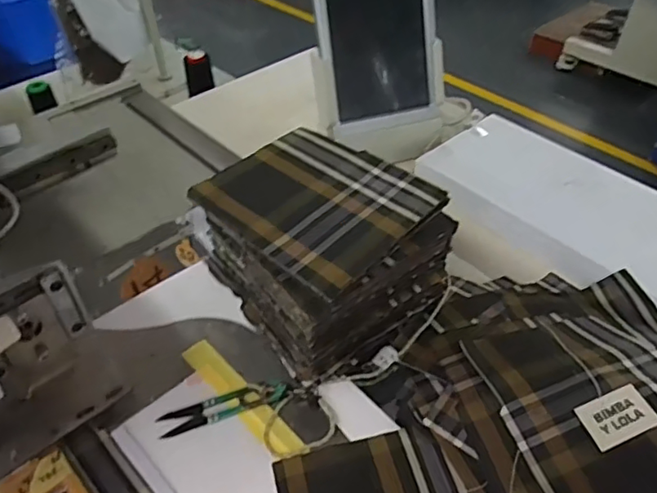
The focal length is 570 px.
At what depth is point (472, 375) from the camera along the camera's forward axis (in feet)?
1.535

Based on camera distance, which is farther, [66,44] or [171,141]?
[66,44]

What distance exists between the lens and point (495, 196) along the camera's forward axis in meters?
0.626

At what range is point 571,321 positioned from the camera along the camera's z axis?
0.520m

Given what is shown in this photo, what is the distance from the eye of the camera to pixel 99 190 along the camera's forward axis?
674 mm

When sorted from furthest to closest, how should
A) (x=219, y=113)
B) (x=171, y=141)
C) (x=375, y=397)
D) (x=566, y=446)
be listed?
1. (x=219, y=113)
2. (x=171, y=141)
3. (x=375, y=397)
4. (x=566, y=446)

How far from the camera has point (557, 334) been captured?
19.64 inches

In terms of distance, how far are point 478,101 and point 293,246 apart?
1.833 metres

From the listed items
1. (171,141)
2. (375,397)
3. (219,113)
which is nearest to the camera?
(375,397)

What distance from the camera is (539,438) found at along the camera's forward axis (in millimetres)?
429

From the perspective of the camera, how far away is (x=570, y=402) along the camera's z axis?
435 mm

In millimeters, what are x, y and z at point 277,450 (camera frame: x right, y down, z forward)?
(-40, 158, 445)

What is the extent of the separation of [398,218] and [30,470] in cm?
33.9

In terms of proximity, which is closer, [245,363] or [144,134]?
[245,363]

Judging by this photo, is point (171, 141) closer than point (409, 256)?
No

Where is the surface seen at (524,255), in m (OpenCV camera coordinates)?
(0.211, 0.009, 0.618)

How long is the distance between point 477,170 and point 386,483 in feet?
1.219

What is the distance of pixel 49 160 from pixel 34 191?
0.135 ft

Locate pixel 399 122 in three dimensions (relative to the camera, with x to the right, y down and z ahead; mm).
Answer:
(93, -163, 751)

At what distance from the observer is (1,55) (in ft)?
6.710

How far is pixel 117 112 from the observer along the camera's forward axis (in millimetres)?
821

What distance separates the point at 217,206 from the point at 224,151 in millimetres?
294

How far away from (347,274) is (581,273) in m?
0.291
